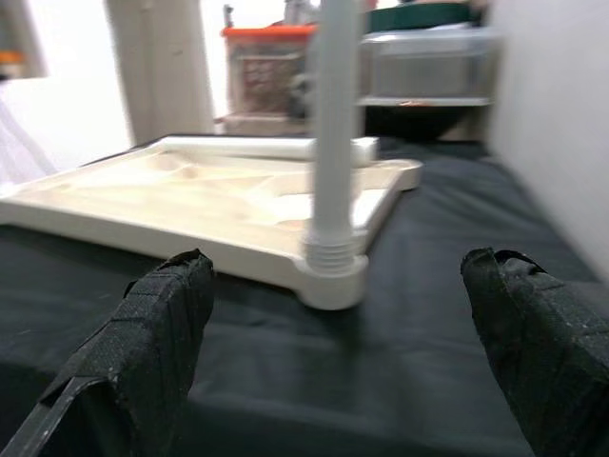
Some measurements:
At what distance from the camera does the surface at [28, 309] appear in inches?

12.7 inches

how far between the surface at [520, 296] and the surface at [505, 393]
Measure in inches.

0.9 inches

Quick one: the surface at [505, 393] nearer the lens than the surface at [73, 270]?

yes

